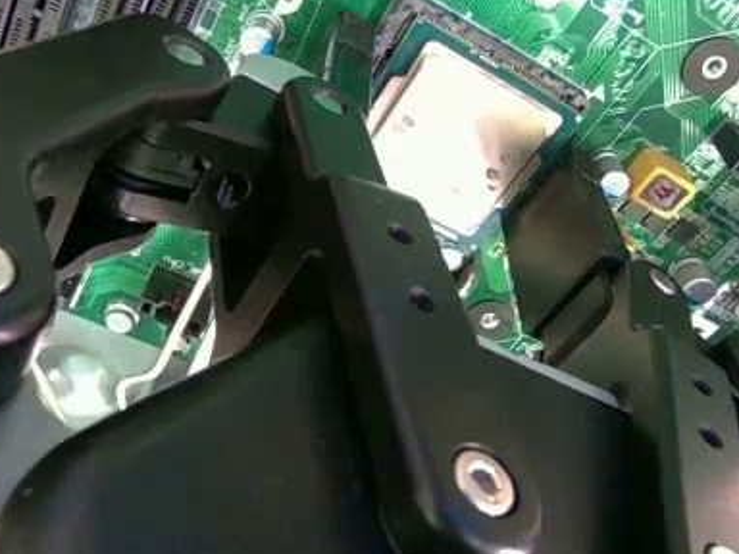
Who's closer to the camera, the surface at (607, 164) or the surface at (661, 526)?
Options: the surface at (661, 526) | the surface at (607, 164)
the surface at (661, 526)
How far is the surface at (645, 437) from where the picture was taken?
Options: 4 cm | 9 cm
9 cm
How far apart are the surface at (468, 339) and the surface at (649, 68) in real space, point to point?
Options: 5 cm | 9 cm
9 cm
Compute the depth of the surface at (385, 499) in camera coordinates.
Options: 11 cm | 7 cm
7 cm
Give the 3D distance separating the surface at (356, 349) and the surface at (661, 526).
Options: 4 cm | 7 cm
4 cm
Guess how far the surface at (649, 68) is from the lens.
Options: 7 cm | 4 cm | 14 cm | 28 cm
14 cm
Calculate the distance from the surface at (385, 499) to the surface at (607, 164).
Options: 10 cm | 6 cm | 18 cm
10 cm
